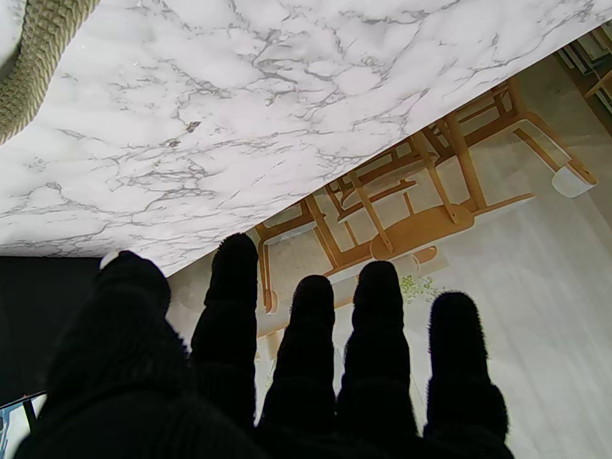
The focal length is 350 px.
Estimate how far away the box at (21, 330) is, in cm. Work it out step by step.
Actual span ≈ 14.8 cm
Opposite edges: (7, 257), (34, 396)
Span in the image = √((34 − 7)² + (396 − 257)²) = 142 px
Distance = focal length × actual span / span in the image = 350 × 14.8 / 142 = 36.5 cm
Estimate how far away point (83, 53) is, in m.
0.177
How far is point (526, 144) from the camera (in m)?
0.567
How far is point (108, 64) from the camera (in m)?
0.189
